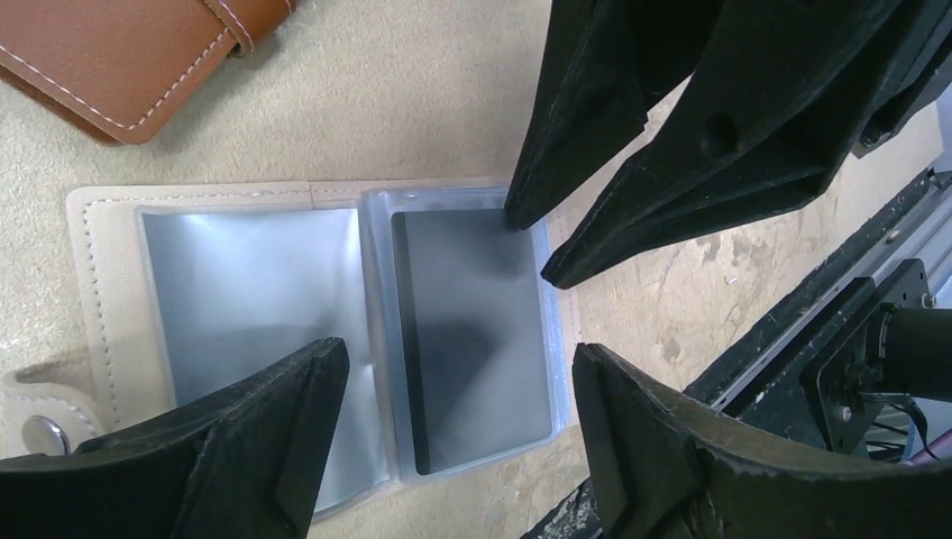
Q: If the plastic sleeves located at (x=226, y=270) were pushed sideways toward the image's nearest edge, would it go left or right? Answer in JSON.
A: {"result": "left"}
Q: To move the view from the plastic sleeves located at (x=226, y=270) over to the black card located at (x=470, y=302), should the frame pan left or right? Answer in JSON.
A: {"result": "right"}
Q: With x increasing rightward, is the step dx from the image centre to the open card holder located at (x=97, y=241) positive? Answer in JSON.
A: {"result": "no"}
